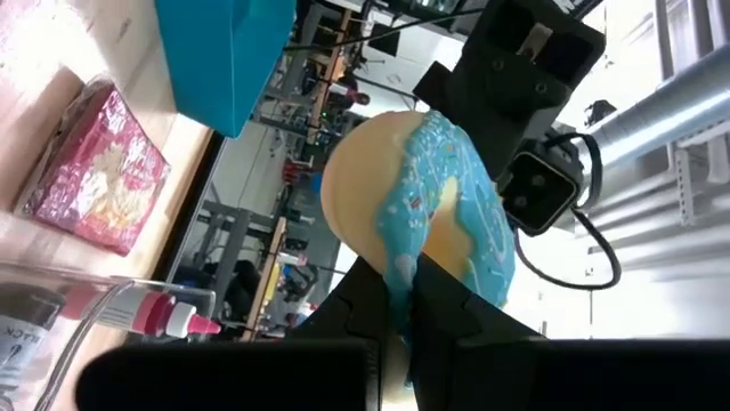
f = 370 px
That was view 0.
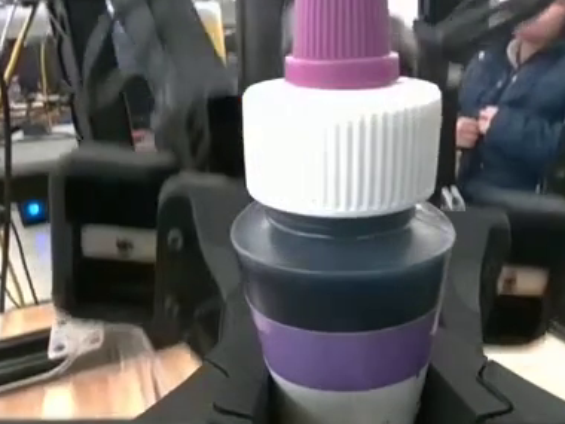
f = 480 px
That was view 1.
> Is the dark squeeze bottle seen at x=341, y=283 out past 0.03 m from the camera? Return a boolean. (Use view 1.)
true
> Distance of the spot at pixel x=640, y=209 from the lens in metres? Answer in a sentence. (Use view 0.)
I'd estimate 2.47 m.
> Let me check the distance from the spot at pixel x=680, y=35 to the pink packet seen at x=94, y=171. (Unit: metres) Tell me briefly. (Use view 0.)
Just about 3.14 m.
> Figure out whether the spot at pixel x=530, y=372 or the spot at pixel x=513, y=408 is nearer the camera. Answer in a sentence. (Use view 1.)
The spot at pixel x=513, y=408 is nearer.
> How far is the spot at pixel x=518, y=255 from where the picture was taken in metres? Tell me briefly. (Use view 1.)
Close to 0.17 m.
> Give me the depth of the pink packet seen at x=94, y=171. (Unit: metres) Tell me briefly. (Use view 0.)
0.26 m from the camera.
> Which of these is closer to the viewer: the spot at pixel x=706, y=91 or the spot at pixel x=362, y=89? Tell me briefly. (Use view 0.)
The spot at pixel x=706, y=91, it seems.
